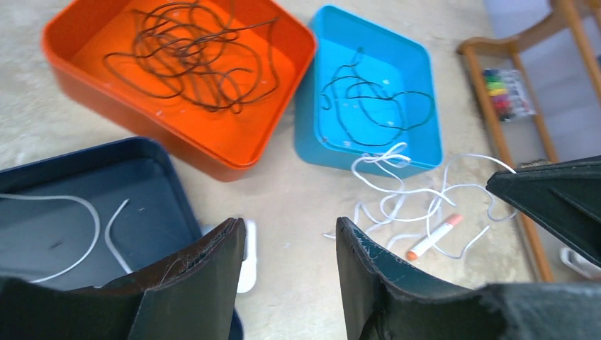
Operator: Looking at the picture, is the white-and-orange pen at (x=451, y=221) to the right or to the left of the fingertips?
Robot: Right.
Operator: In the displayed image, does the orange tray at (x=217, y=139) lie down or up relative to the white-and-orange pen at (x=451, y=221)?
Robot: Up.
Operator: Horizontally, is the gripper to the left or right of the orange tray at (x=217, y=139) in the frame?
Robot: Right.
